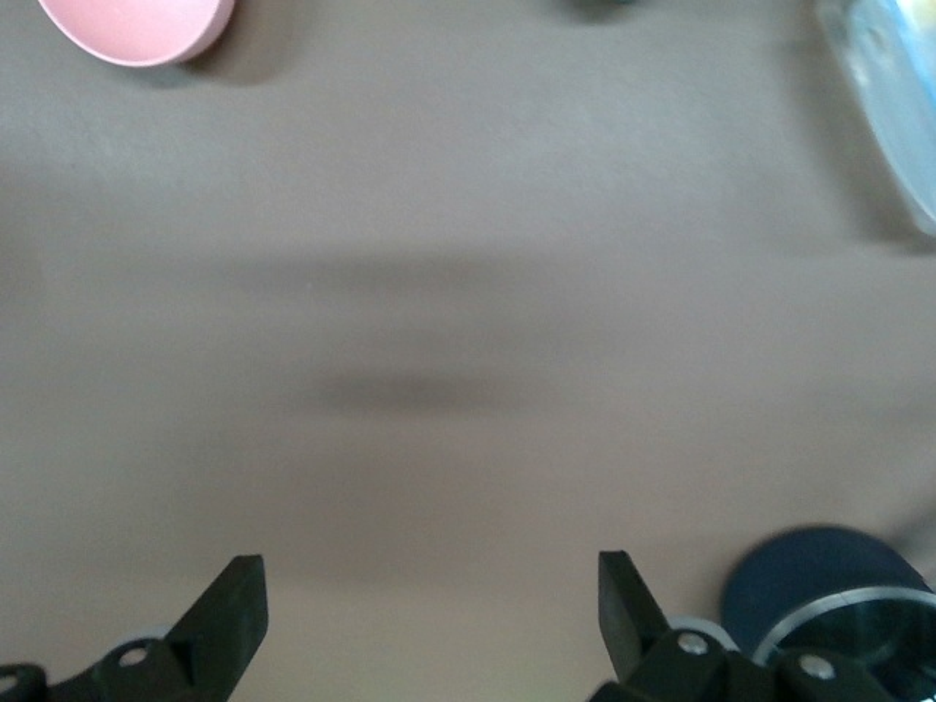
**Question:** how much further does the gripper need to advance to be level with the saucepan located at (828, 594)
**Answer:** 0.219 m.

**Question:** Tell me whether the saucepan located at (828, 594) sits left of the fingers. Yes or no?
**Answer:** No.

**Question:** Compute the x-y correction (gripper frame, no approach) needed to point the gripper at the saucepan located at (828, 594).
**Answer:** Right 0.268 m, down 0.139 m.

